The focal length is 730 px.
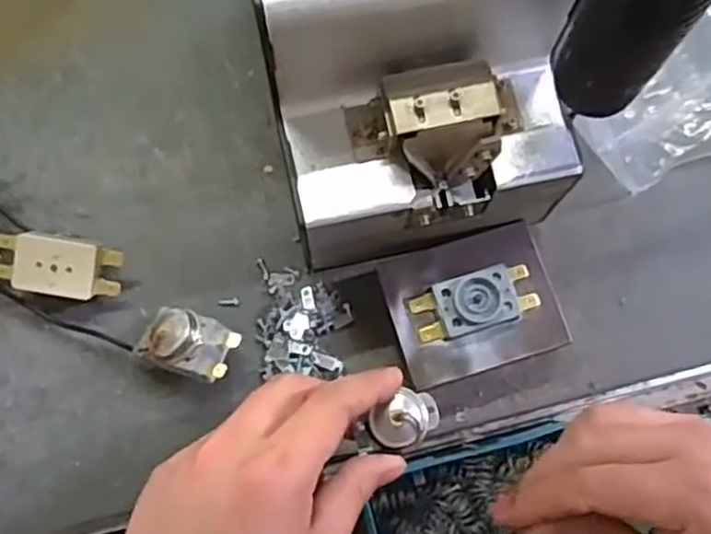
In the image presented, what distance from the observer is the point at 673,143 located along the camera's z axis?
399mm

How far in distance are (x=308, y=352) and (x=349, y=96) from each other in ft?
0.428

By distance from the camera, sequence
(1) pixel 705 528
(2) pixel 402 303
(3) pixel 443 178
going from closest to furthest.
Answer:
(1) pixel 705 528 < (3) pixel 443 178 < (2) pixel 402 303

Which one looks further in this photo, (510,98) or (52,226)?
(52,226)

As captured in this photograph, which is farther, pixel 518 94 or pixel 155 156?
pixel 155 156

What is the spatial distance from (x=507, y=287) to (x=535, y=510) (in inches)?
4.08

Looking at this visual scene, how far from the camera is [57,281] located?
35.5cm

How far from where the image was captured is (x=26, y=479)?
13.89 inches

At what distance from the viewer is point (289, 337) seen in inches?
14.59

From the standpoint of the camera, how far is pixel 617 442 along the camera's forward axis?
29.2 cm

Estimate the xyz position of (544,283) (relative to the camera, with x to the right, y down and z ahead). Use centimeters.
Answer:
(9.3, 0.8, 35.8)

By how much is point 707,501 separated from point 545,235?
0.165 metres

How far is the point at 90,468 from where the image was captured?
35.6 cm

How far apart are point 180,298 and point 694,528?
10.06 inches

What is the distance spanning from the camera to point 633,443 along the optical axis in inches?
11.34

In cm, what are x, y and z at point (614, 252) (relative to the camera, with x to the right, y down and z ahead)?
(13.9, -0.8, 39.1)

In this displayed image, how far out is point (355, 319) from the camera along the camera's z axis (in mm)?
378

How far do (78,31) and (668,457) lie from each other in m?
0.372

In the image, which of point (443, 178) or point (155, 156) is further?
point (155, 156)

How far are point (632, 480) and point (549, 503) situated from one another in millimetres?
34

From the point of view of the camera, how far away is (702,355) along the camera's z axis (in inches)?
15.07

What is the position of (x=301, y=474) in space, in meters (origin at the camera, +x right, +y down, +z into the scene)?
(-0.020, 0.075, 0.265)

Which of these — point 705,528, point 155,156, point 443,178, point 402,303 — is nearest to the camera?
point 705,528
